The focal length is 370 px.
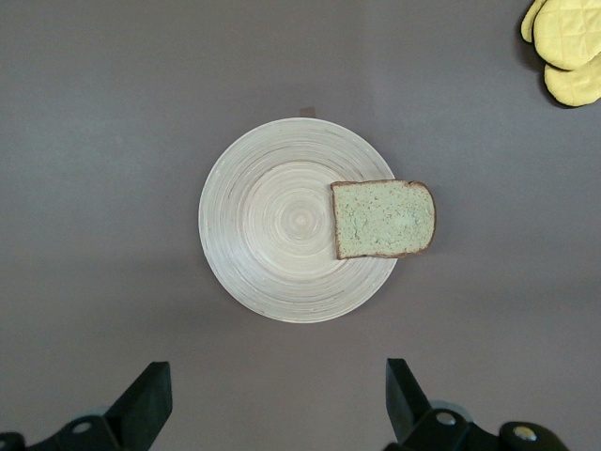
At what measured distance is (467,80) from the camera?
1.757 ft

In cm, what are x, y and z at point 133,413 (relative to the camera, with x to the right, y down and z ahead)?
(-5.6, 6.0, 11.8)

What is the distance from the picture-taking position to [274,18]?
53.5 centimetres

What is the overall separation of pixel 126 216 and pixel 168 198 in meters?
0.075

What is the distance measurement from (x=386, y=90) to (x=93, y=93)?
447 mm

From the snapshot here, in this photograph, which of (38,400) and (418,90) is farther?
(38,400)

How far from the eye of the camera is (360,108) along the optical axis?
0.548 meters

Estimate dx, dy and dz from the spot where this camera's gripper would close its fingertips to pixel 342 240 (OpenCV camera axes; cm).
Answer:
(6.7, -4.7, 37.0)

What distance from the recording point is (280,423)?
23.91 inches

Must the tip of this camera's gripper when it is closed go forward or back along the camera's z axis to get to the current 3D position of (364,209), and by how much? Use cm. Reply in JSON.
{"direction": "forward", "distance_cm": 35.4}

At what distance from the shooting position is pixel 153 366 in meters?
0.155

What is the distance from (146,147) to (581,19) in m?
0.653

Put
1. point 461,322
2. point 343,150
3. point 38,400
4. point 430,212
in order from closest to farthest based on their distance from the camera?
point 430,212
point 343,150
point 461,322
point 38,400

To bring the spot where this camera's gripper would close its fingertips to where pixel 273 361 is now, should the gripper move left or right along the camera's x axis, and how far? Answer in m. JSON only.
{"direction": "left", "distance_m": 0.039}

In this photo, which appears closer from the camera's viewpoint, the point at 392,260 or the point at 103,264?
the point at 392,260

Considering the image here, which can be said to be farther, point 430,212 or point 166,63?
point 166,63

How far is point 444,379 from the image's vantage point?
1.932 feet

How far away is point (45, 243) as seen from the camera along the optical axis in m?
0.584

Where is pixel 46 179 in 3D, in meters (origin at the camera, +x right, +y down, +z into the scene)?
(-0.408, -0.079, 0.572)

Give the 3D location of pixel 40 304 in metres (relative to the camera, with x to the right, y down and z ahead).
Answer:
(-0.435, 0.125, 0.596)

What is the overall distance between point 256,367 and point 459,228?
1.295 feet

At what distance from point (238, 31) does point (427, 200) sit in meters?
0.371

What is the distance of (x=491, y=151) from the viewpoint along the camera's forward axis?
546 mm

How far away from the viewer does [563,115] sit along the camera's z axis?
0.536 metres

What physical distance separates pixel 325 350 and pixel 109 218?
0.407m

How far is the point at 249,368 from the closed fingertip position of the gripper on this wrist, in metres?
0.473

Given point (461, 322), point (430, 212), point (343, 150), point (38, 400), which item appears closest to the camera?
point (430, 212)
